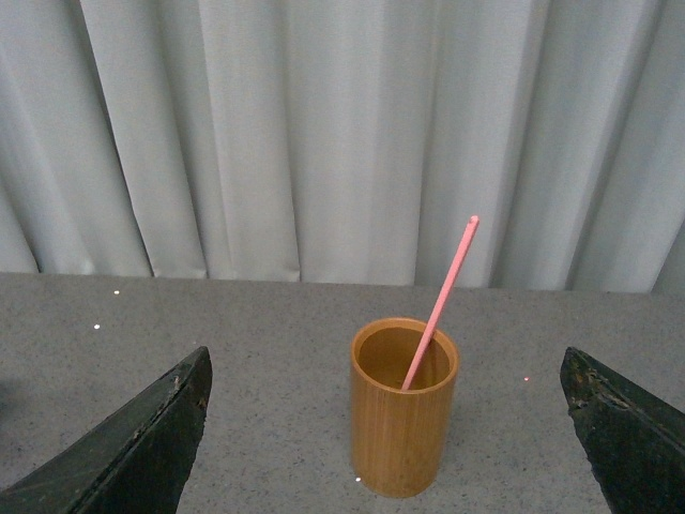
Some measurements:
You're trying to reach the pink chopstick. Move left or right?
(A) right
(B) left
A
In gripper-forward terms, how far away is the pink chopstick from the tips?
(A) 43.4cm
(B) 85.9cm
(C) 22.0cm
C
